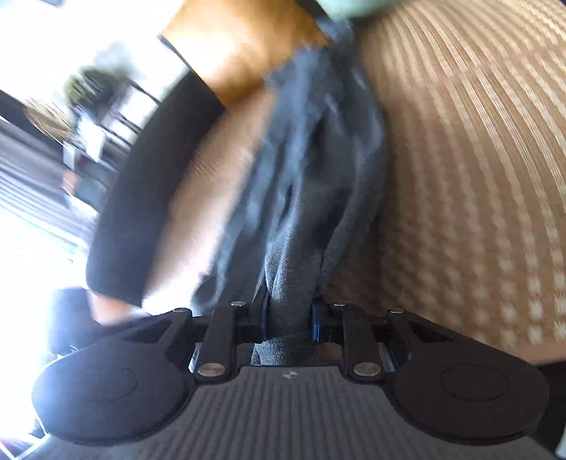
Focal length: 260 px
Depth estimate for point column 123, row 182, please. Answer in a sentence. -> The depth is 66.6 centimetres.
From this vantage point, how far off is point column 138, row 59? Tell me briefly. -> Estimated at 87.6 centimetres.
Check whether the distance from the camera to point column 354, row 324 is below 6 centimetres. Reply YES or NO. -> NO
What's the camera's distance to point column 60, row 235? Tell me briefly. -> 146.0 centimetres, roughly.
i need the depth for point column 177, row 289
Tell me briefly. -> Maybe 48.8 centimetres.
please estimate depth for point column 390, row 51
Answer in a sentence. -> It's roughly 30.9 centimetres from the lens.
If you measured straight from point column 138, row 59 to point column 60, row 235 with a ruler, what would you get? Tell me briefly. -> About 145.0 centimetres, straight-line.
